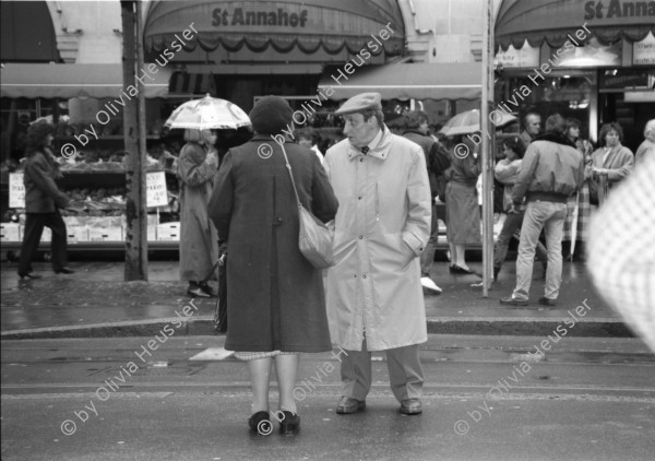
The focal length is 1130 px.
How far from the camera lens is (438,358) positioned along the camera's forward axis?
8.50 m

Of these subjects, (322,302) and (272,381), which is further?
(272,381)

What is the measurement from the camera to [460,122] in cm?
1352

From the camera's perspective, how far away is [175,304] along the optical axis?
11.1 metres

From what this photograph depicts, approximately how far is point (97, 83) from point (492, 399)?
32.6 feet

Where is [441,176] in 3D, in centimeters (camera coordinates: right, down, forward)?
(135, -64, 1341)

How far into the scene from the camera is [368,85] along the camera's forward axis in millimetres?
15531

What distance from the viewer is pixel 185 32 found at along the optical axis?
1598 centimetres

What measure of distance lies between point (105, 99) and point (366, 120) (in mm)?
10373

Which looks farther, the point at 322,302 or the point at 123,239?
the point at 123,239

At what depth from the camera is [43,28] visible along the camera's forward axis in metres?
17.3

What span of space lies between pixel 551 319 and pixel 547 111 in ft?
24.5

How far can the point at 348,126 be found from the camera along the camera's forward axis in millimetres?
6309

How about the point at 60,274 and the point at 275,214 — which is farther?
the point at 60,274

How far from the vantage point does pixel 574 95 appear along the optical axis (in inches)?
658

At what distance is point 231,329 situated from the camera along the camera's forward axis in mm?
5863

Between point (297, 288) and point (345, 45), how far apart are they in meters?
10.7

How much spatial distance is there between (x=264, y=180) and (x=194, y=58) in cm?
1122

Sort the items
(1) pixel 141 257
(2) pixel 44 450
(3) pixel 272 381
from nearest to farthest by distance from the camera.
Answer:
(2) pixel 44 450, (3) pixel 272 381, (1) pixel 141 257

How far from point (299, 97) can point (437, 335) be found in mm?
7608

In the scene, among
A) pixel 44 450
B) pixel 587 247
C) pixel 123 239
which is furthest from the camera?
pixel 123 239

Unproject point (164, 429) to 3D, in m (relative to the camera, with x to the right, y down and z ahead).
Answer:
(-0.87, 1.07, 6.07)

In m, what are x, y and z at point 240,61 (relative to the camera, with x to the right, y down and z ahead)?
(-1.30, -2.53, 16.98)
